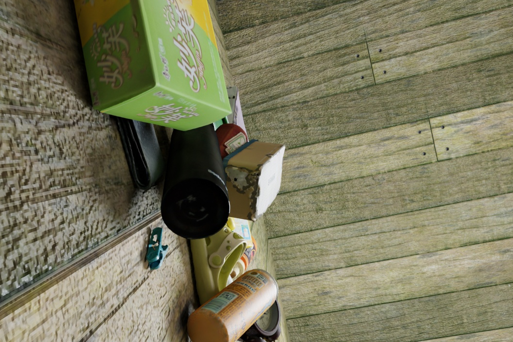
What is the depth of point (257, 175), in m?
0.631
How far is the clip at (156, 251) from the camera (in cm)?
46.0
